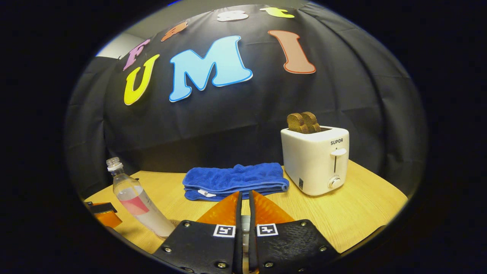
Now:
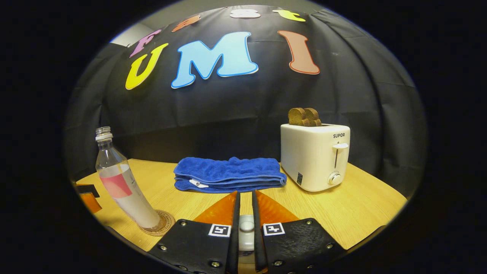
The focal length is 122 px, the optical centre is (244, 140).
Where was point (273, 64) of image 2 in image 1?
[268, 67]
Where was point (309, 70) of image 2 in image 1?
[305, 70]
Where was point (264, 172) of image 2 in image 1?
[267, 179]
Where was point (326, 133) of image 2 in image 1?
[323, 140]
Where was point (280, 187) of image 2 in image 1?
[283, 192]
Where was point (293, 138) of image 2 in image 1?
[293, 145]
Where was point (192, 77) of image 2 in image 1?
[189, 89]
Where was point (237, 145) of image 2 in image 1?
[241, 153]
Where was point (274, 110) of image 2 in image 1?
[273, 115]
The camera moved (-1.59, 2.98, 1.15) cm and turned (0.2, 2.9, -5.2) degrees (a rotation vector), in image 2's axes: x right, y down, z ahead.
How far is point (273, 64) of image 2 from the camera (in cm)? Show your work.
Match in image 1: (268, 67)
Lens distortion: too large to triangulate
Depth: about 37.7 cm
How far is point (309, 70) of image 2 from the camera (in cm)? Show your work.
Match in image 1: (305, 70)
Lens distortion: too large to triangulate
Depth: about 37.8 cm
